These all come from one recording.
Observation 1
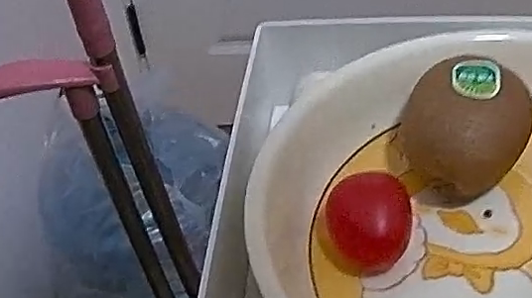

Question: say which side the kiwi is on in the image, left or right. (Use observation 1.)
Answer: Right.

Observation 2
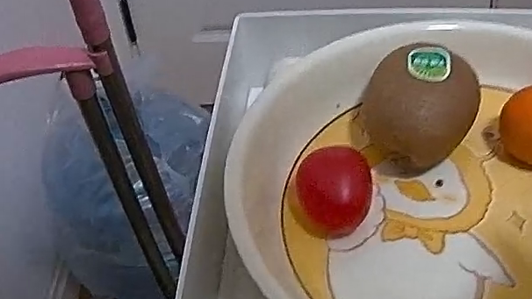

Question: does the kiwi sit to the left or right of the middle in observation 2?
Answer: Right.

